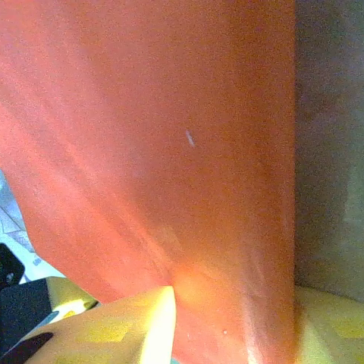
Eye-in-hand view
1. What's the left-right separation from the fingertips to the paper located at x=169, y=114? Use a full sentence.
For the fingers to line up with the paper located at x=169, y=114, the hand should shift 0.6 inches left.
